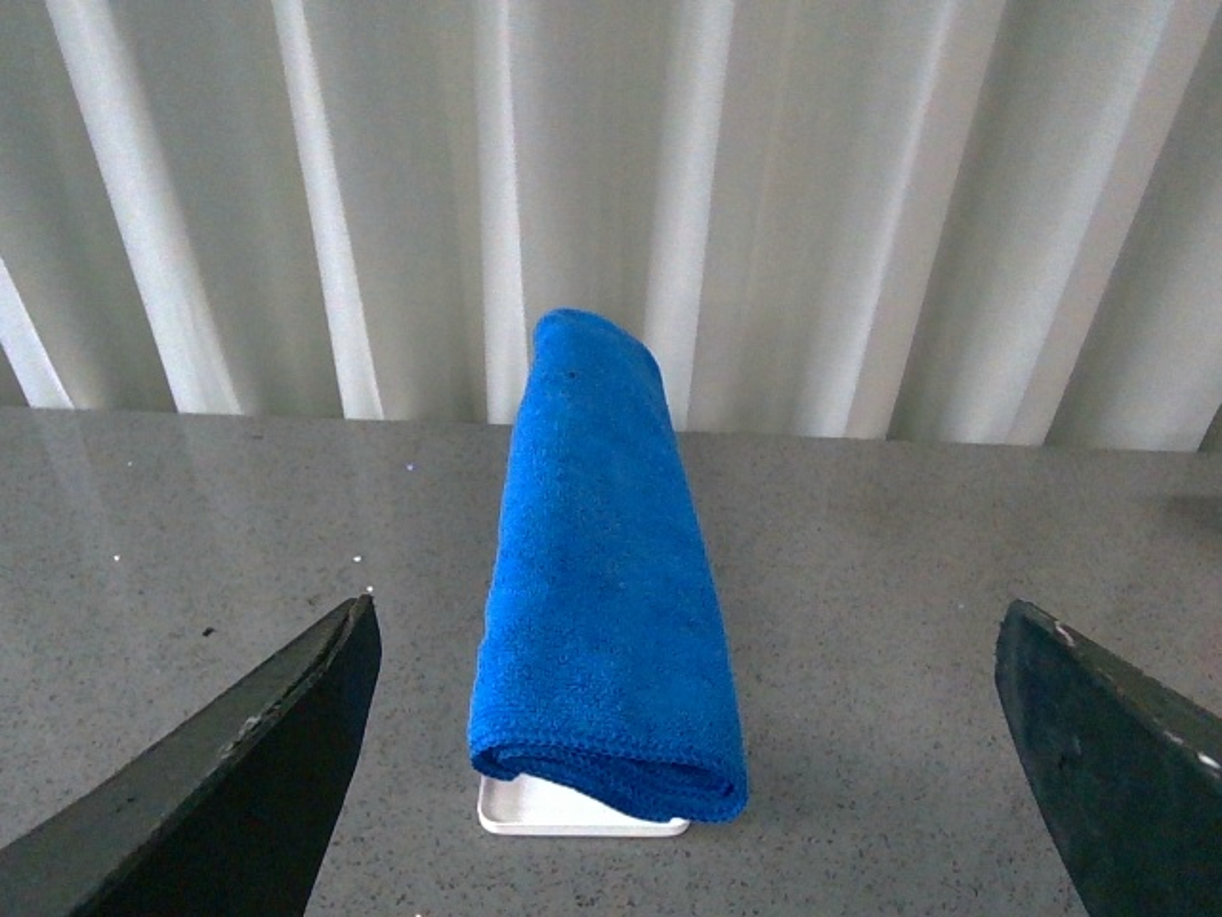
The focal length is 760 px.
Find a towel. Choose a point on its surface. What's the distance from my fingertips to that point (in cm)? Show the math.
Where the fingertips would meet: pixel (677, 631), depth ≈ 10.2 cm
Towel: pixel (602, 574), depth ≈ 33.1 cm
Ahead = object depth − fingertip depth = 33.1 − 10.2 = 22.9 cm
Right of the fingertips ≈ -1.3 cm
Down from the fingertips ≈ 2.3 cm
Total distance = √(ahead² + right² + down²) = √(22.9² + (-1.3)² + 2.3²) = 23.1 cm
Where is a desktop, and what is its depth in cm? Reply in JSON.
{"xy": [230, 516], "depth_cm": 58.5}
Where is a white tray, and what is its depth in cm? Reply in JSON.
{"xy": [573, 818], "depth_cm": 37.6}
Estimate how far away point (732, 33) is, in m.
0.539
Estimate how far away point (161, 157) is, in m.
0.590
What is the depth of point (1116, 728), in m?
0.079
